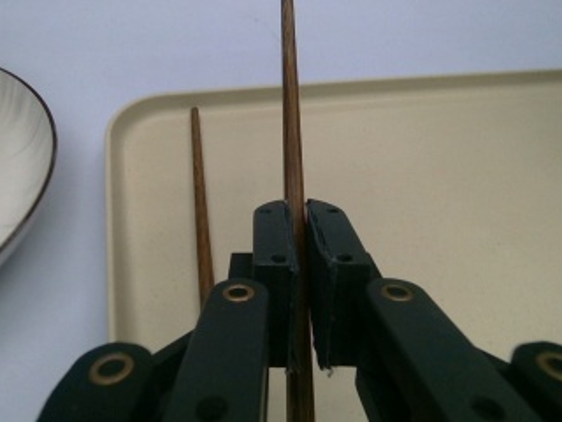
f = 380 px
<question>I'm trying to figure out if the surface at (252, 44) or the surface at (9, 364) is closer to the camera. Which? Use a full sentence.</question>
<answer>Comparing how far the surface at (252, 44) and the surface at (9, 364) are from the camera, the nearer is the surface at (9, 364).</answer>
<question>What's the z-distance of the surface at (455, 64) from the camera? Roughly is fine. Use a full sentence.</question>
<answer>The surface at (455, 64) appears at a camera distance of 13 inches.</answer>
<question>What depth does the camera see the surface at (497, 153) at? Roughly is fine. Use a full sentence.</question>
<answer>From the look of it, the surface at (497, 153) is 10 inches from the camera.</answer>
